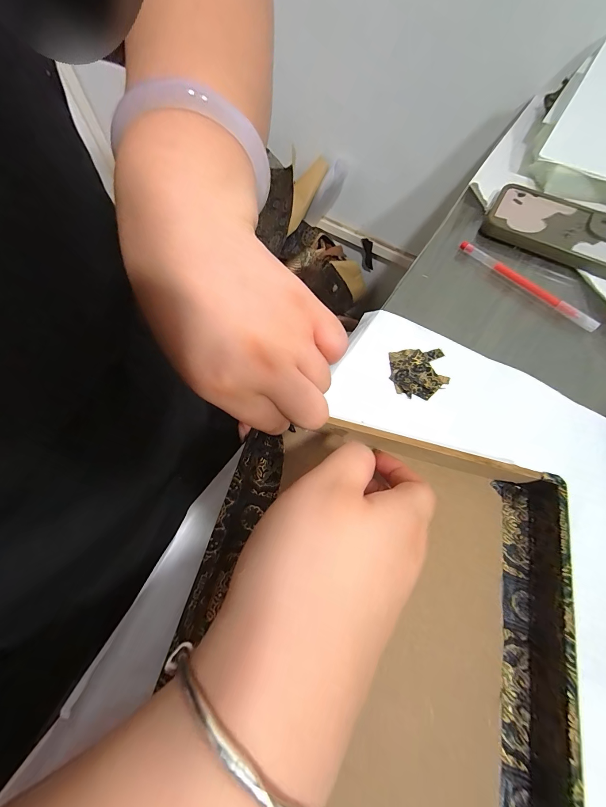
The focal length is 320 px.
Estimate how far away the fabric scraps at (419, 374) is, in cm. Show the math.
Edges: (389, 377), (448, 377)
True size across the view ≈ 5.0 cm
Apparent size = 448 − 389 = 59 px
Depth = focal length × true size ÷ apparent size = 320 × 5.0 ÷ 59 = 27.1 cm
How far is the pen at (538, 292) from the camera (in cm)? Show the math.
Edges: (460, 243), (597, 329)
True size across the view ≈ 15.6 cm
Apparent size = √((597 − 460)² + (329 − 243)²) = 162 px
Depth = focal length × true size ÷ apparent size = 320 × 15.6 ÷ 162 = 30.8 cm
